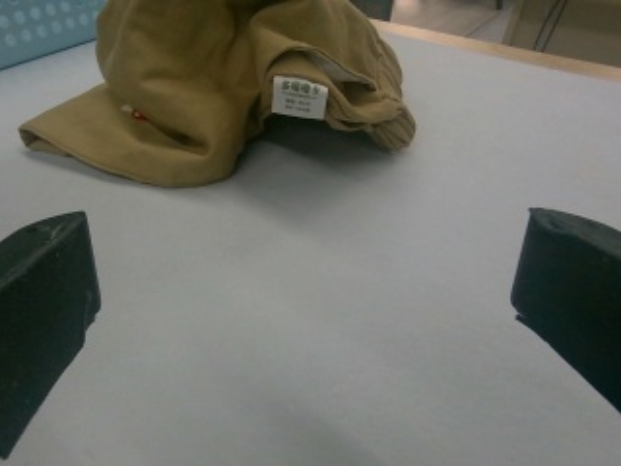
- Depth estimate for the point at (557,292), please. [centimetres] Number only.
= 8.4
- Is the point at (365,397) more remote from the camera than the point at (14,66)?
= No
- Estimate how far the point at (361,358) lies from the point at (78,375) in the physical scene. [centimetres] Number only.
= 10.8
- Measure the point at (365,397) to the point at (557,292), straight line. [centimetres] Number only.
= 8.9
